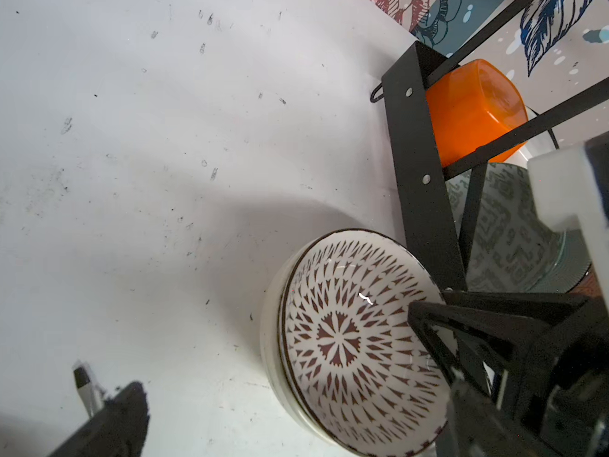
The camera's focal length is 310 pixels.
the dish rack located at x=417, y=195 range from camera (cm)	28.9
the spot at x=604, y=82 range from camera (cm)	18.4
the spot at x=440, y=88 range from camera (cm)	32.6
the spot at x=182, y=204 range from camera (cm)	22.3
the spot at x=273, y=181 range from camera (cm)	26.9
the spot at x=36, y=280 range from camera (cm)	17.0
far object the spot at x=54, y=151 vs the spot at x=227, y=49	spot at x=227, y=49
